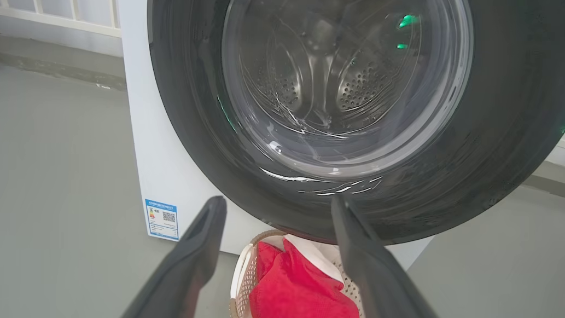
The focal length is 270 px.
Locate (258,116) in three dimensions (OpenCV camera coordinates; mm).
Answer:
(-41, -73, 461)

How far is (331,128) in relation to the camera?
473mm

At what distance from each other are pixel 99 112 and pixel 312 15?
1.01 metres

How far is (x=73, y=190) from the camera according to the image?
2.349 feet

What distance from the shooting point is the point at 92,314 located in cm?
48.3

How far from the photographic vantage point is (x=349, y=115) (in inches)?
18.05

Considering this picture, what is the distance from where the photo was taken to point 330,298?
435 millimetres

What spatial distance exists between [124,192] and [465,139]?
0.81 meters

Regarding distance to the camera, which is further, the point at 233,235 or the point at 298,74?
the point at 233,235

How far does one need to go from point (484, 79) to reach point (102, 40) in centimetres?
140.7

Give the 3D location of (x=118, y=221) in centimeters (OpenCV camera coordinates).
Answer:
(-41.8, 16.0, 66.9)

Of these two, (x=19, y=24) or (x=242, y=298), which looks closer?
(x=242, y=298)

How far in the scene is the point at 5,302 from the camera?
0.46 meters

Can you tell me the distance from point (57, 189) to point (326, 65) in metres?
0.78

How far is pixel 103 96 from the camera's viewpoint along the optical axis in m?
1.13

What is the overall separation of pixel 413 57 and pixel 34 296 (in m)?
0.80

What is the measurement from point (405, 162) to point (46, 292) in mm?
713

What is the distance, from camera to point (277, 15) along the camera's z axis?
15.36 inches

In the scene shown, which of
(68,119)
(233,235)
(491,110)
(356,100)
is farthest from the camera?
(68,119)

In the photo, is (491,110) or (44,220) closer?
(491,110)

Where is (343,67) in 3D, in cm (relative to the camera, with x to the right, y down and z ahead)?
(9.7, -14.4, 42.2)

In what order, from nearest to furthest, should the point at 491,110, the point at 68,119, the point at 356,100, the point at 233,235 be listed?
the point at 491,110, the point at 356,100, the point at 233,235, the point at 68,119

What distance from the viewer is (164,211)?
0.58 meters
